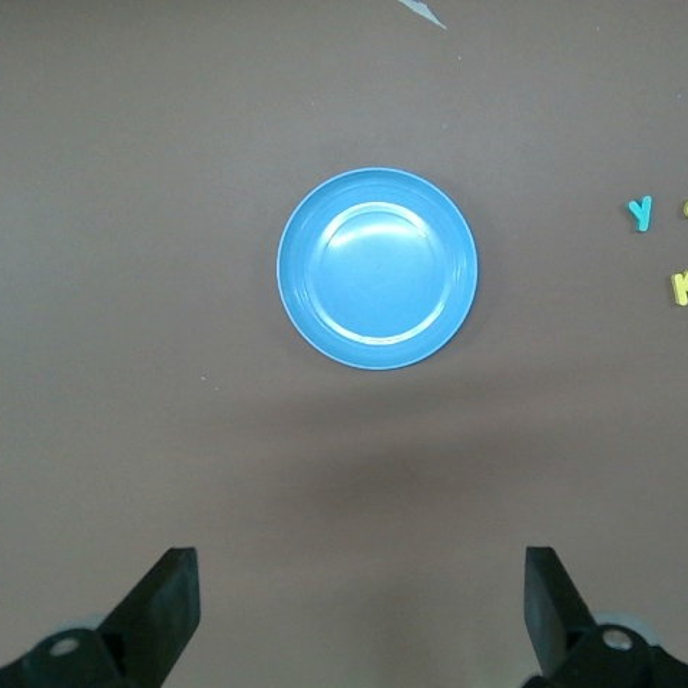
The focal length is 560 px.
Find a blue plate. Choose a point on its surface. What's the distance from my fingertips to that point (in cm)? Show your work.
Where the fingertips would meet: pixel (363, 560), depth ≈ 16.4 cm
Blue plate: pixel (376, 261), depth ≈ 56.0 cm
Forward = object depth − fingertip depth = 56.0 − 16.4 = 39.6 cm
Right of the fingertips ≈ -1.2 cm
Down from the fingertips ≈ -15.2 cm
Straight-line distance = √(forward² + right² + down²) = √(39.6² + (-1.2)² + (-15.2)²) = 42.4 cm
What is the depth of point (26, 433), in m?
0.596
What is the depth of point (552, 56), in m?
0.535
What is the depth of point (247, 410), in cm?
59.1
